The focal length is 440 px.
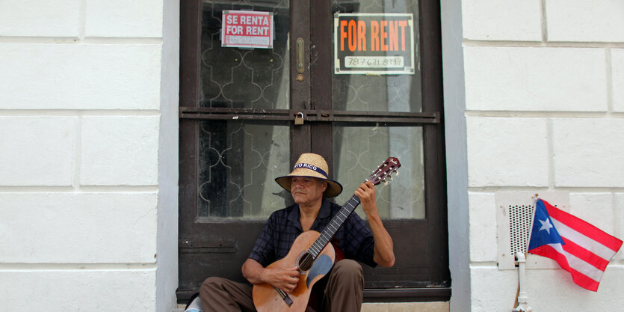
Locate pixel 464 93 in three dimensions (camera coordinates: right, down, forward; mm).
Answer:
(1028, -423, 2988)

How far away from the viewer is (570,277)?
289 cm

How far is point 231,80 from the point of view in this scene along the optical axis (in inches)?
132

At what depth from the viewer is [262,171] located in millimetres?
3320

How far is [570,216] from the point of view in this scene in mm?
2883

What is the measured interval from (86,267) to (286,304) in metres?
1.29

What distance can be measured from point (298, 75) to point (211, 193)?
3.58ft

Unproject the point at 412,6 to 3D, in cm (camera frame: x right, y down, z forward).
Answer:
(80, -118, 351)

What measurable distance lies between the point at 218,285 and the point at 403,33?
231 cm

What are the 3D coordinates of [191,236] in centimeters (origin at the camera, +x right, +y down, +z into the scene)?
(-87, 58, 321)

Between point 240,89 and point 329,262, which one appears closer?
point 329,262

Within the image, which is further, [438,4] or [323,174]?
[438,4]

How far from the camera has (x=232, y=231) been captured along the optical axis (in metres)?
3.22

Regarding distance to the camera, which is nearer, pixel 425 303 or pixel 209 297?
pixel 209 297

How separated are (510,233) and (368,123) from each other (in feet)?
4.11

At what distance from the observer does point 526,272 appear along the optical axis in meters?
2.90

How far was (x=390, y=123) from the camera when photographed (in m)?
3.41

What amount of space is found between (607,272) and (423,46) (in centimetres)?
201

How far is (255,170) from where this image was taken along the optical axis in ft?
10.9

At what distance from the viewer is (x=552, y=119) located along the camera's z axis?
298 cm

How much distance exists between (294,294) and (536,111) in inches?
78.7
